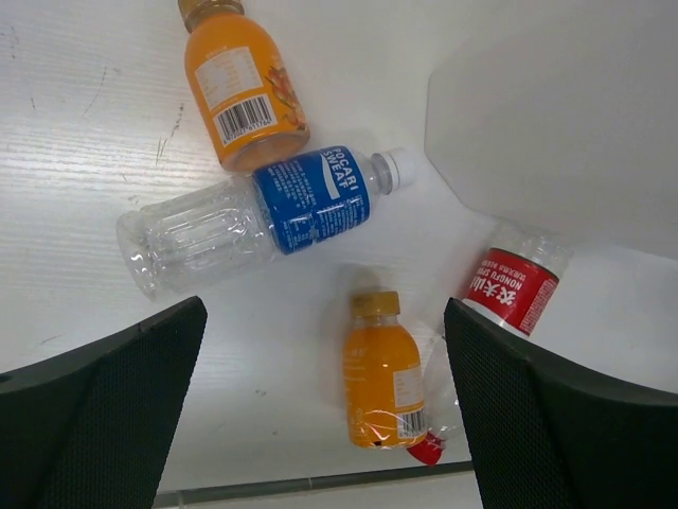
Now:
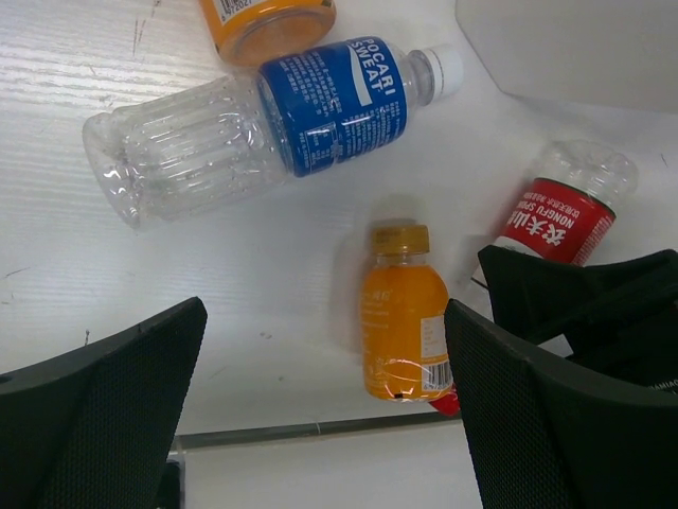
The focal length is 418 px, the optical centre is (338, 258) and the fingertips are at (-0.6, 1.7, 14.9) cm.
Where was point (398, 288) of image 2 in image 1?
[374, 345]
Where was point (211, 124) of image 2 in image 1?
[214, 217]
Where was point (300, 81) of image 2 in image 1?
[283, 183]
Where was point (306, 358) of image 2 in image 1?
[296, 414]
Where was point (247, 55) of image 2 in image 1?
[244, 163]
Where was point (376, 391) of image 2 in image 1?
[358, 440]
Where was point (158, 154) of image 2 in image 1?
[173, 241]
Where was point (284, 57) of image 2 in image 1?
[271, 165]
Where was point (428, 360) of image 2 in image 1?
[402, 409]
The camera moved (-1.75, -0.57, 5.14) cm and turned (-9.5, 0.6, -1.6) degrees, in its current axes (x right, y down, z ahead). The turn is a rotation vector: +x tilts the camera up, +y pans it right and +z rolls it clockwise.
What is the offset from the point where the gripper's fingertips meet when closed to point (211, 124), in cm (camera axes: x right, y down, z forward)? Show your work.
In image 1: (214, 217)
Lens distortion: small
With the camera's turn undone = (214, 217) rotated by (9.5, -0.6, 1.6) degrees = (207, 141)
Parallax in y = 141 - 124 = 17 px
Pixels from centre = 141 - 258 = -117 px
Depth = (focal length × move down - pixels from centre × move ahead) / parallax = (418 × (-0.57) - (-117) × 5.14) / 17 = (-238.26 - (-601.38)) / 17 = 363.12 / 17 = 21.4 cm
Right of the camera = (x - centre x) × depth / focal length = (211 - 338) × 21.4 / 418 = -6.5 cm
Down from the camera = (y - centre y) × depth / focal length = (124 - 258) × 21.4 / 418 = -6.9 cm
From the fingertips = (right, down, depth) - fingertips = (-6.5, -6.9, 21.4) - (-0.6, 1.7, 14.9) = (-5.9, -8.6, 6.5) cm
Between the fingers? no
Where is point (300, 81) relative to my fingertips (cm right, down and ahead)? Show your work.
In image 1: (283, 183)
Lens distortion: small
With the camera's turn undone = (283, 183) rotated by (9.5, -0.6, 1.6) degrees = (279, 107)
Parallax in y = 107 - 81 = 26 px
Pixels from centre = 107 - 258 = -151 px
Depth = (focal length × move down - pixels from centre × move ahead) / parallax = (418 × (-0.57) - (-151) × 5.14) / 26 = (-238.26 - (-776.14)) / 26 = 537.88 / 26 = 20.7 cm
Right of the camera = (x - centre x) × depth / focal length = (300 - 338) × 20.7 / 418 = -1.9 cm
Down from the camera = (y - centre y) × depth / focal length = (81 - 258) × 20.7 / 418 = -8.8 cm
From the fingertips = (right, down, depth) - fingertips = (-1.9, -8.8, 20.7) - (-0.6, 1.7, 14.9) = (-1.3, -10.5, 5.8) cm
Between the fingers? no
